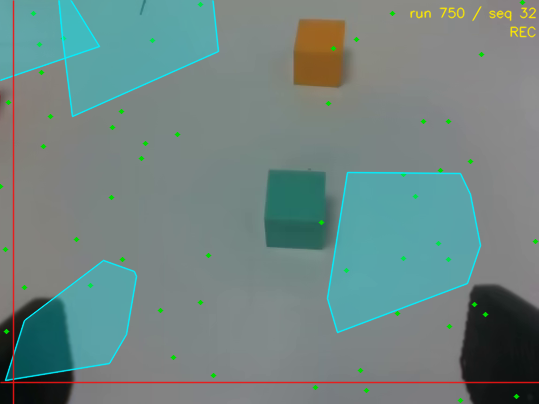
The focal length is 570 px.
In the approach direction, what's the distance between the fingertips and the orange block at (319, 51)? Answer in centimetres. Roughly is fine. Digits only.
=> 38
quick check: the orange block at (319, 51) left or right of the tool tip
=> right
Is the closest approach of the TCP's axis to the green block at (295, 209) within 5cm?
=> No.
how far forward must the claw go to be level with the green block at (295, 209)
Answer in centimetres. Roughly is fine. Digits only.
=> 25
